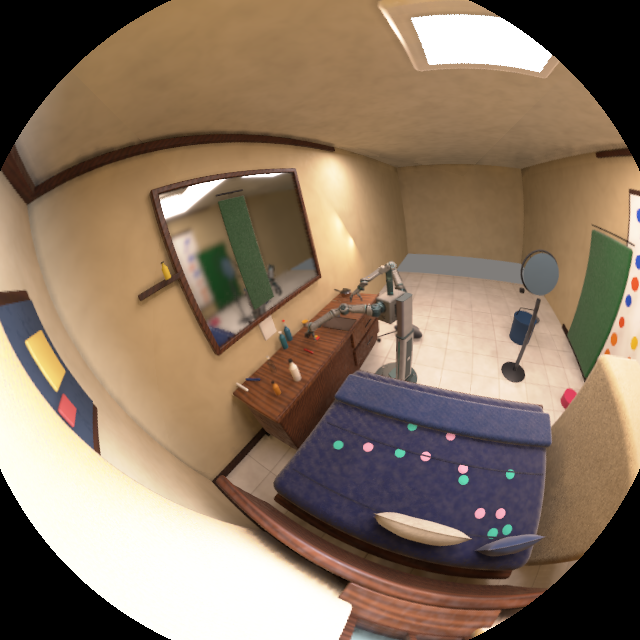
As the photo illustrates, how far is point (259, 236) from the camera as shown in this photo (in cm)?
176.0

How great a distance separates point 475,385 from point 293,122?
11.237 ft

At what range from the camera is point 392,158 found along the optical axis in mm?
3744

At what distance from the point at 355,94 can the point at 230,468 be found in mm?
3618

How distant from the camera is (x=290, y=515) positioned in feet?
4.228

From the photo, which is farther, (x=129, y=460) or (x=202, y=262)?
(x=202, y=262)

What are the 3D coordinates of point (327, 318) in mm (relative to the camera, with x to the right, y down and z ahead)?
(69, -14, 1953)

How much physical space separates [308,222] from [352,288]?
1.495 meters

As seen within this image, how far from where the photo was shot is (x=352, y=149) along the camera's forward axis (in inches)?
108.86

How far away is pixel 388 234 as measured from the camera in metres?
4.726

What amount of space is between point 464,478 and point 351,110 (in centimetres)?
300.3

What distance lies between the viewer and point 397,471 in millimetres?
1039

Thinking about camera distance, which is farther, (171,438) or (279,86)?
(171,438)

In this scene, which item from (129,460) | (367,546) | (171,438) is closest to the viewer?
(129,460)

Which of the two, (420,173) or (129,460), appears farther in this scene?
(420,173)

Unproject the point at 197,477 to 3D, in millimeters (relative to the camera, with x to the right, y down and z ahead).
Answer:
(-1069, 1375, 1278)

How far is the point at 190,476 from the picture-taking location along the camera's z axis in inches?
45.14

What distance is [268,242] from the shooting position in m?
1.857

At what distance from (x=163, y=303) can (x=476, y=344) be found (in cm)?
363.0

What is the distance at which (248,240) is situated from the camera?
166.6cm

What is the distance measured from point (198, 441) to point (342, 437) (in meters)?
1.271

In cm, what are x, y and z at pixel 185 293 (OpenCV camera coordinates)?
(-94.7, -18.7, 128.4)

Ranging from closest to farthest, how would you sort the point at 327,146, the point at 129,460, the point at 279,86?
the point at 129,460 → the point at 279,86 → the point at 327,146
